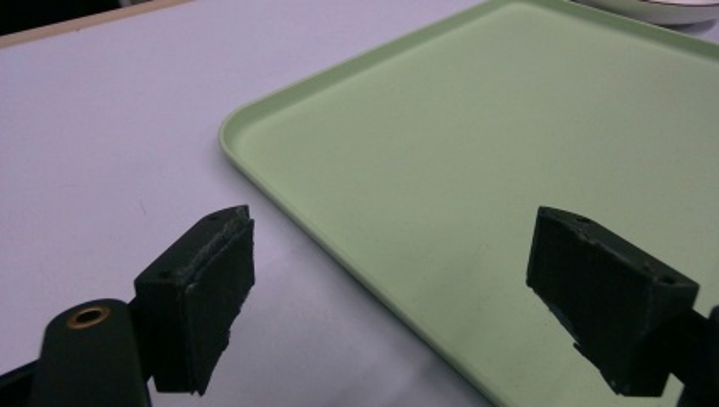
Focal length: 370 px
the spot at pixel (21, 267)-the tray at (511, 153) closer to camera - The spot at pixel (21, 267)
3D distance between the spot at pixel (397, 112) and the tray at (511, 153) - 0.081 m
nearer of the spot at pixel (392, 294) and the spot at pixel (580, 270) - The spot at pixel (580, 270)
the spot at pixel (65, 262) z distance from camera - 0.178 m
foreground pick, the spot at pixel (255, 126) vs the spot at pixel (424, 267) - The spot at pixel (424, 267)
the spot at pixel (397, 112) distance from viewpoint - 0.258 m
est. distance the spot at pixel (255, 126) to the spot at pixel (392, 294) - 0.145 m
